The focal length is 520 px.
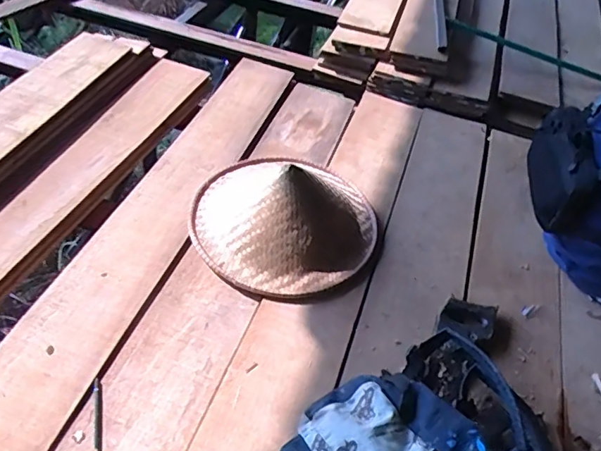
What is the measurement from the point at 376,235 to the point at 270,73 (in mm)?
593

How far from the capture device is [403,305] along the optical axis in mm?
1033

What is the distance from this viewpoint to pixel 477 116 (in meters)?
1.572

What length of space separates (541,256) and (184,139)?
870 mm

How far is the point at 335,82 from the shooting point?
1.693 m

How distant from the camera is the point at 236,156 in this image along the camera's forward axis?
1299 mm

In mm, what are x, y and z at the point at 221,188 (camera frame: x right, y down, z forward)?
(-179, -84, 1163)

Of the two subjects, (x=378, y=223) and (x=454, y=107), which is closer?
(x=378, y=223)

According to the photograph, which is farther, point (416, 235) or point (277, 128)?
point (277, 128)

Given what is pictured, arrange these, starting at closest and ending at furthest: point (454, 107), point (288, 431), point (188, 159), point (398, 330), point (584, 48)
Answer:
1. point (288, 431)
2. point (398, 330)
3. point (188, 159)
4. point (454, 107)
5. point (584, 48)

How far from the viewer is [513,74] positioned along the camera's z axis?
5.506 ft

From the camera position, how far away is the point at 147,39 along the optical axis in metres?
1.753

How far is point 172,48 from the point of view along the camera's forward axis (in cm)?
178.7

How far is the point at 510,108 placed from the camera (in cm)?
159.7

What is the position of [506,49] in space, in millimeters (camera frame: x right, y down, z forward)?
(701, -600, 1793)

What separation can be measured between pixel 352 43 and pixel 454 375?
45.27 inches

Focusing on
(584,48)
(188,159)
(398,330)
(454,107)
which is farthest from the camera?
(584,48)

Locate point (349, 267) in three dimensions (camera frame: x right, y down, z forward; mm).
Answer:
(102, 87, 1083)

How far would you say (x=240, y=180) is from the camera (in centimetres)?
118.0

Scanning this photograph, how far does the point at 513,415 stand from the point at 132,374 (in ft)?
2.069

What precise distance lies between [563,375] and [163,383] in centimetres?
72.8

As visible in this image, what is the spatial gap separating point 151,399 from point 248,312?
241 mm
